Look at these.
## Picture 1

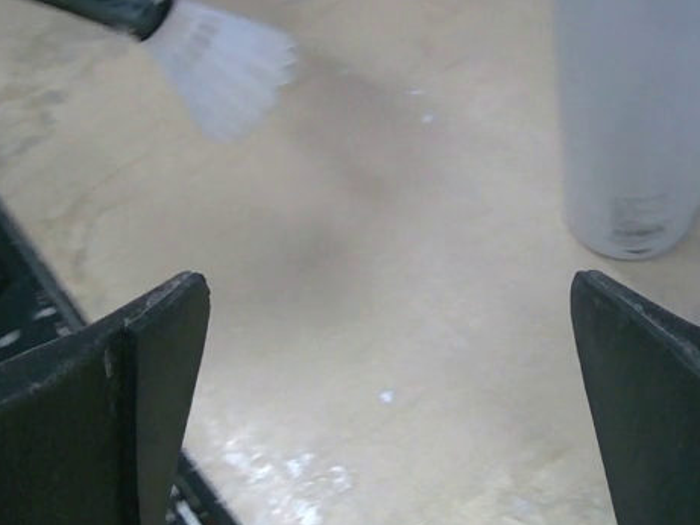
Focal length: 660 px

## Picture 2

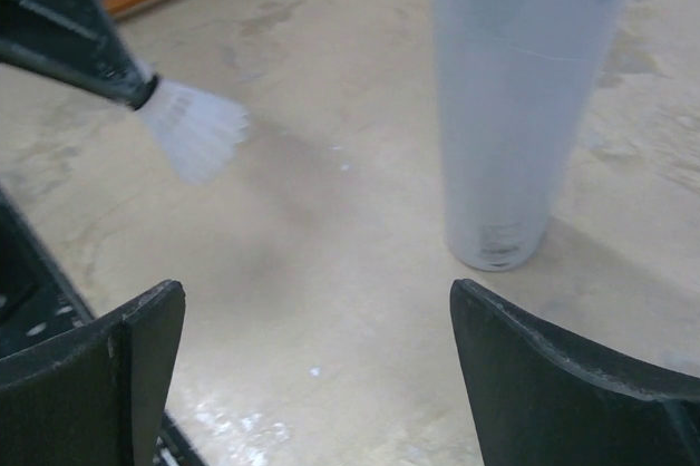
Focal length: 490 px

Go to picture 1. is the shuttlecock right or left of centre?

Left

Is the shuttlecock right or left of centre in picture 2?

Left

